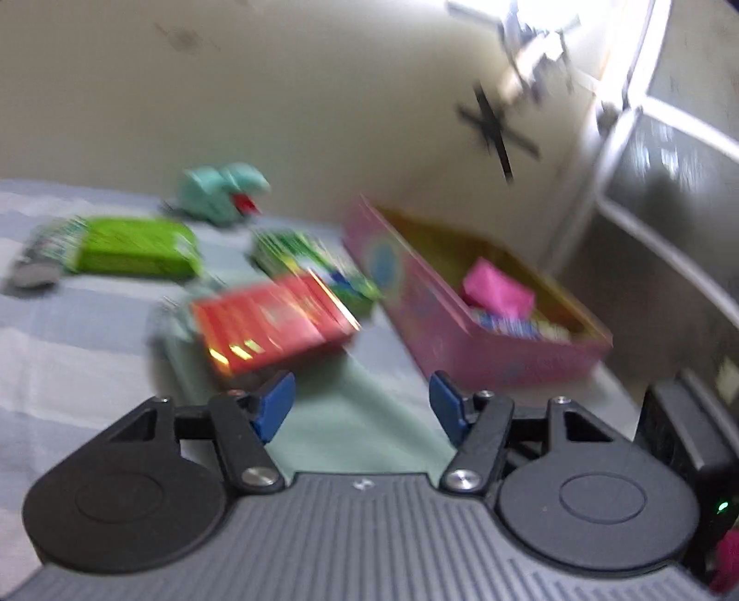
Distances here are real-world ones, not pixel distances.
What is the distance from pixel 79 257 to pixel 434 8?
0.528 metres

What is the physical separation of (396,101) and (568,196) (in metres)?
0.463

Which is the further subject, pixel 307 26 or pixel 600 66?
pixel 600 66

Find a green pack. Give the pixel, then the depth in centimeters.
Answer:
(134, 252), 23.7 centimeters

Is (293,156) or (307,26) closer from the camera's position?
(307,26)

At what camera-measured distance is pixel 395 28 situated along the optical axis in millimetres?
362

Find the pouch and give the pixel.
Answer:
[351, 426]

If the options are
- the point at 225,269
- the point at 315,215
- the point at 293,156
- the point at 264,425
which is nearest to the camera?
the point at 264,425

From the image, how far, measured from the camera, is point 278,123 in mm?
393

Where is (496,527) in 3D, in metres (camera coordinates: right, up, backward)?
(0.023, -0.039, -0.046)

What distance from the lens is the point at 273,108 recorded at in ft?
1.241

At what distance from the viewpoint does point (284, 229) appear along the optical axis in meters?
0.455

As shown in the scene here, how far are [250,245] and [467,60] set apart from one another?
0.427 meters

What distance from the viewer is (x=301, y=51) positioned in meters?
0.344

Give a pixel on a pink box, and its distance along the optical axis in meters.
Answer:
[462, 315], 0.265 meters

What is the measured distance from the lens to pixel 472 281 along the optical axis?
0.459m

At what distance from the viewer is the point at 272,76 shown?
35.3cm

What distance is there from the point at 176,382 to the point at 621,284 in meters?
0.767

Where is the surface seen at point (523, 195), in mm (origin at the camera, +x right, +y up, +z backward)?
(338, 216, -643)

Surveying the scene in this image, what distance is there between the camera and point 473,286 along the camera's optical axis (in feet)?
1.479
